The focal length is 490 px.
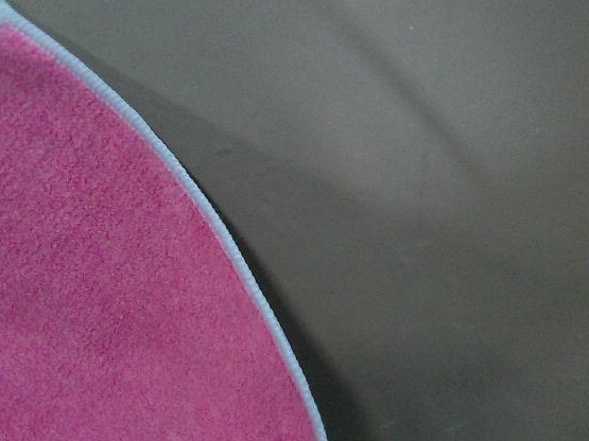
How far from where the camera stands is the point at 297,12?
0.196m

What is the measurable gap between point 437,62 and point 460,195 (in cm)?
5.7

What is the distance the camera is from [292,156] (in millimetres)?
211

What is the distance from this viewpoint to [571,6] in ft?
0.638

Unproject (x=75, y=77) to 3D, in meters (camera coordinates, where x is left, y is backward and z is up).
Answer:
(0.090, -0.201, 0.059)

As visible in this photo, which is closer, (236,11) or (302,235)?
(236,11)

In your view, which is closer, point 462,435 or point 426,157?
point 426,157

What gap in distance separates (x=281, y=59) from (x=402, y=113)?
0.055 m

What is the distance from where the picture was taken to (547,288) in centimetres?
22.5

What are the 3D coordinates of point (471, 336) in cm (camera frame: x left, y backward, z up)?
(-8.3, -23.2, -5.5)

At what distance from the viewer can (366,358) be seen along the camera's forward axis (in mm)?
237

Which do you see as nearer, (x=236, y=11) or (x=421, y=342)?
(x=236, y=11)

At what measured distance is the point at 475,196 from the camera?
21.5cm

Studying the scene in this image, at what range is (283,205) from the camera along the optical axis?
0.217 meters

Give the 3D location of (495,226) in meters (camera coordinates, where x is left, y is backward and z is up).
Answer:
(-0.088, -0.218, -0.003)

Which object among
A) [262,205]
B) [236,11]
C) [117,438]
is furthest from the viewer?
[117,438]

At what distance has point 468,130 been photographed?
20.8cm

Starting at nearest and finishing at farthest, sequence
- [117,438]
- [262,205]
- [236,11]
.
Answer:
[236,11] < [262,205] < [117,438]

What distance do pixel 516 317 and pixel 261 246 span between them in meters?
0.122

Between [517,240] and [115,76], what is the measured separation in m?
0.187

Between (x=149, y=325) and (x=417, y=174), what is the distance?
0.140 metres

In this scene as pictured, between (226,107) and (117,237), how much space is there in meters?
0.076

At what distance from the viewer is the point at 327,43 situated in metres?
0.199
